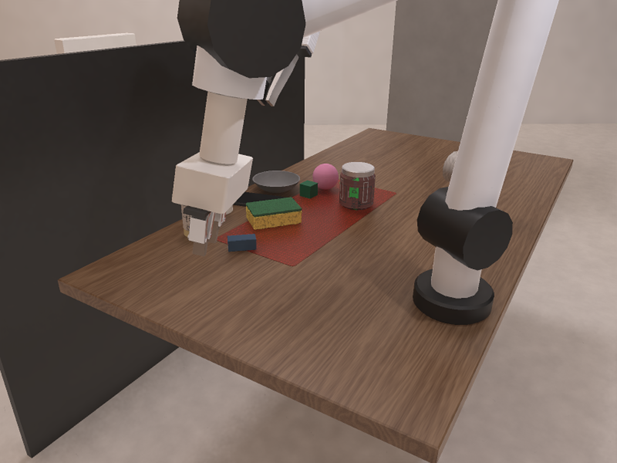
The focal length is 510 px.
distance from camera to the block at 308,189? Approximately 1.25 m
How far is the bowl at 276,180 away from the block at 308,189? Approximately 0.14 m
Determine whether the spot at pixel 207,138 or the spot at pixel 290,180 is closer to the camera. The spot at pixel 207,138
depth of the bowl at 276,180 Approximately 1.36 m
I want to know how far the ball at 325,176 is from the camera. Approximately 1.28 m
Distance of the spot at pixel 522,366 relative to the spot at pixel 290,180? Approximately 0.98 m
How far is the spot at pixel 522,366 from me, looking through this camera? Approximately 1.64 m
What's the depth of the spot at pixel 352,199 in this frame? Approximately 1.19 m
